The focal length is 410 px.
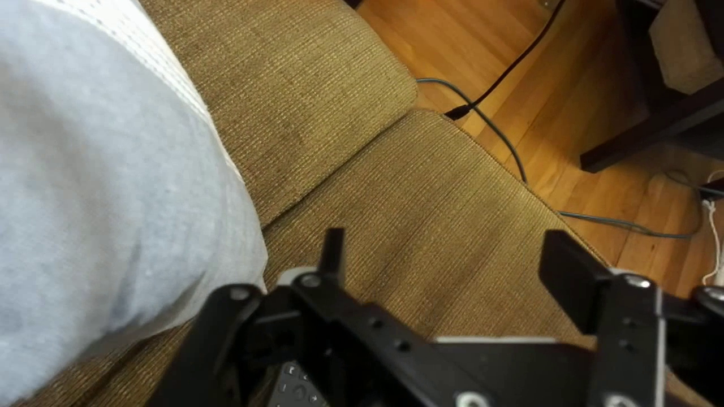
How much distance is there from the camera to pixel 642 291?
0.376 ft

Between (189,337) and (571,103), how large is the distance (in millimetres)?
1470

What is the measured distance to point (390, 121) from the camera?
0.497m

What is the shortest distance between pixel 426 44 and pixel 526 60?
36.4 centimetres

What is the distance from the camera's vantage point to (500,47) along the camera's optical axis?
1300 millimetres

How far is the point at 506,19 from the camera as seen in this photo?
1352 millimetres

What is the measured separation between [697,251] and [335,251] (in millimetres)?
1592

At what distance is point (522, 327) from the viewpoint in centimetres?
44.6

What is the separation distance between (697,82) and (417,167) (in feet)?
3.448

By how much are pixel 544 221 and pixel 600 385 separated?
46.7cm

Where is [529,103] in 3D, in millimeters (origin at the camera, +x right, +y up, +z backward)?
(505, 313, -1273)

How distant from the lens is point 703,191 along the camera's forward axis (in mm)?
1392

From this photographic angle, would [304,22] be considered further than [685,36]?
No

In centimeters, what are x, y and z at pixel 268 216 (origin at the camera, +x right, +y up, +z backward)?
(-9.3, -1.1, -40.5)

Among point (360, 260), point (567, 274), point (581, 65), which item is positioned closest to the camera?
point (567, 274)

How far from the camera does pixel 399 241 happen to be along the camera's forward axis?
43.8 cm

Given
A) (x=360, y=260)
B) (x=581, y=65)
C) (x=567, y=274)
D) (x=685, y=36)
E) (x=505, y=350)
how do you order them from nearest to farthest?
(x=505, y=350) < (x=567, y=274) < (x=360, y=260) < (x=685, y=36) < (x=581, y=65)

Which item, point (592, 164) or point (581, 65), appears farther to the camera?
point (581, 65)

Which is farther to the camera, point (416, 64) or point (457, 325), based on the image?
point (416, 64)

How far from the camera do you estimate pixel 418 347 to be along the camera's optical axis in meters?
0.086

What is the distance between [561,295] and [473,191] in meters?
0.340

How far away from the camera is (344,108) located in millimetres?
457

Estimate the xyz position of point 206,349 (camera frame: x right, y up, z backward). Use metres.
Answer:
(-0.034, -0.031, -0.090)
